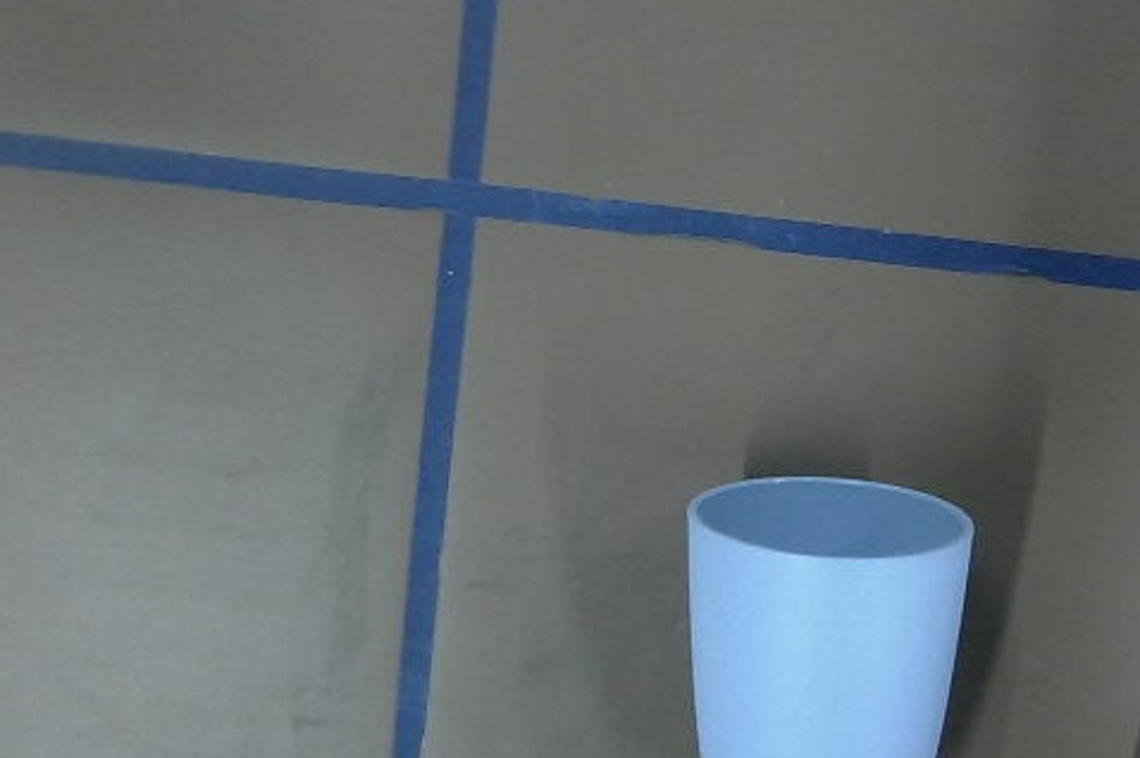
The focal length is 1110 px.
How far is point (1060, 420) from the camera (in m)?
0.345
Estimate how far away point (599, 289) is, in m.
0.338
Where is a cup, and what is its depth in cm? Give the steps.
Location: (823, 580)
Endpoints: (695, 692), (948, 692)
Apparent span = 948 − 695 = 253 px
True span ≈ 6.8 cm
Distance from the camera = focal length × true span / apparent span = 1110 × 6.8 / 253 = 29.8 cm
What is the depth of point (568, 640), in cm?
35.1
